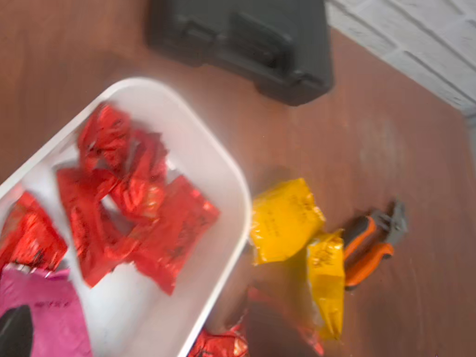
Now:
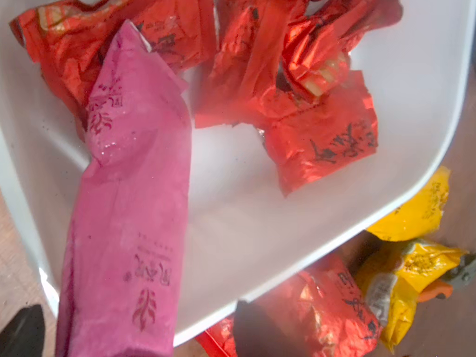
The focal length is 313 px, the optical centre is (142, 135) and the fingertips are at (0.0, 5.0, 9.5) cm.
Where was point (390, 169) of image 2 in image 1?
[226, 228]
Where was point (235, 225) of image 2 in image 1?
[152, 336]
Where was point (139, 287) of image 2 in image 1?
out of view
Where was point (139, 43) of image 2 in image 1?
[17, 275]
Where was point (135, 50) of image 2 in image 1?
[13, 283]
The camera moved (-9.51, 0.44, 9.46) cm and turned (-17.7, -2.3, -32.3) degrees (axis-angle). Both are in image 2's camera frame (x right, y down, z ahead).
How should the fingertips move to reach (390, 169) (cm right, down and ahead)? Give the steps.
Match in image 1: (226, 228)
Lens distortion: small
With the camera's turn undone = (226, 228) rotated by (17.7, 2.3, 32.3) degrees = (200, 166)
Parallax in x = 200 - 390 = -190 px
Pixels from centre = 200 - 142 = 58 px
Depth = (focal length * move right - pixels from centre * move ahead) / parallax = (313 * (-9.51) - 58 * 9.46) / (-190) = (-2976.63 - 548.68) / (-190) = -3525.31 / (-190) = 18.6 cm
Right of the camera = (x - centre x) * depth / focal length = (390 - 142) * 18.6 / 313 = 14.7 cm
Down from the camera = (y - centre y) * depth / focal length = (169 - 135) * 18.6 / 313 = 2.0 cm
From the fingertips = (right, down, depth) - fingertips = (14.7, 2.0, 18.6) - (0.0, 5.0, 9.5) = (14.7, -3.0, 9.1) cm
Would closing now pinch that exact spot? no
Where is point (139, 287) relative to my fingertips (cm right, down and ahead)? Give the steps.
Match in image 1: out of view, so can't triangulate
Depth ~ 9.1 cm
Right of the camera ~ -0.1 cm
Down from the camera ~ 4.1 cm
From the fingertips = (right, down, depth) - fingertips = (-0.1, 4.1, 9.1) - (0.0, 5.0, 9.5) = (-0.1, -0.9, -0.4) cm
Would closing now pinch that exact spot? maybe
